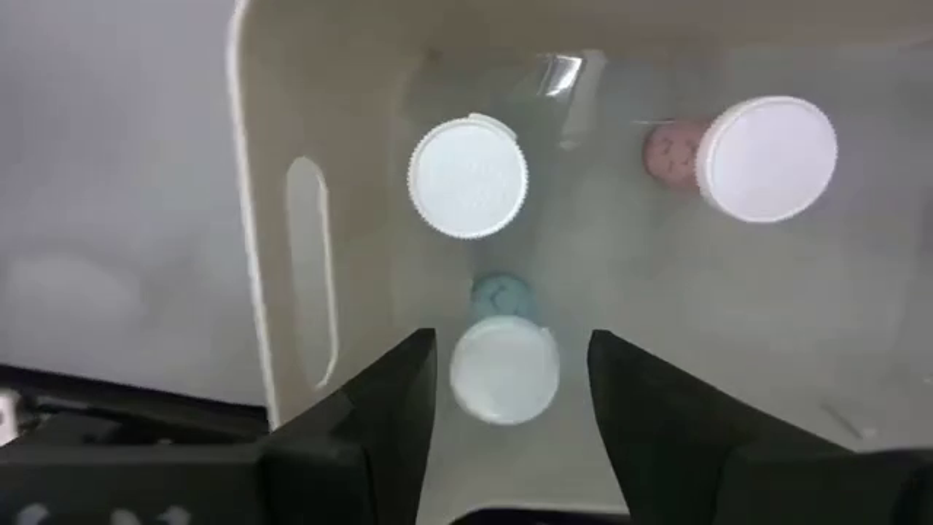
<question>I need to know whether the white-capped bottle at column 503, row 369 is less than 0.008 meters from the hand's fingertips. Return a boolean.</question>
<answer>false</answer>
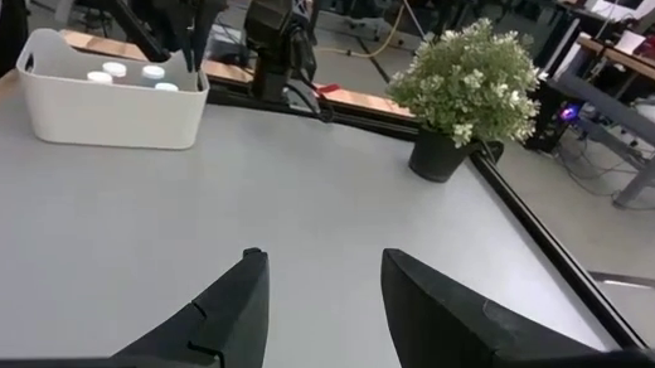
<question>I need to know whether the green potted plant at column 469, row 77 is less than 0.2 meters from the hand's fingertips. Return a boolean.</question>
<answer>false</answer>
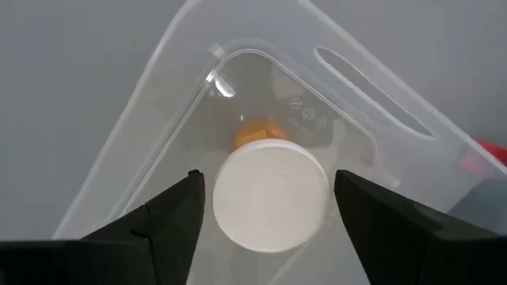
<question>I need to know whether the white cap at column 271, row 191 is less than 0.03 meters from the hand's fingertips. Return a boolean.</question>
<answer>true</answer>
